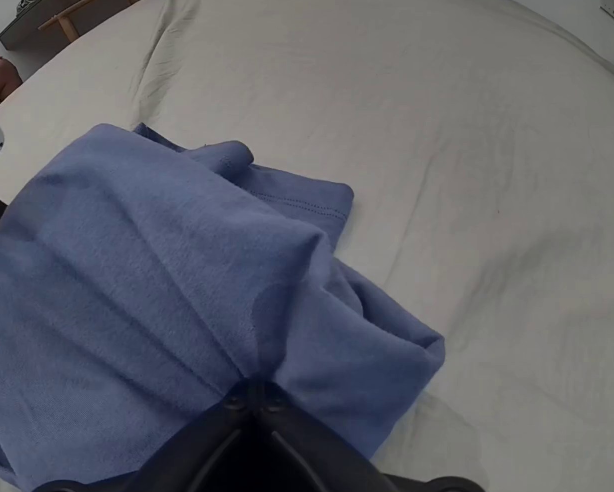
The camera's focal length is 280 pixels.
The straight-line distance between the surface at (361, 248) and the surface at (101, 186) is 0.138 m.
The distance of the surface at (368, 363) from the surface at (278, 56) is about 0.270 m.
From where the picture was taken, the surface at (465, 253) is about 0.135 m away.
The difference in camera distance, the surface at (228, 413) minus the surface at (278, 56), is -0.160 m.
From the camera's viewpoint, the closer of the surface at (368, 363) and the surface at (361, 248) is the surface at (368, 363).
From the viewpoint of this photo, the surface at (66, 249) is 0.111 m away.
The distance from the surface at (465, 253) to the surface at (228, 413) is 0.131 m.
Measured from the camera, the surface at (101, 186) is 0.121 m away.
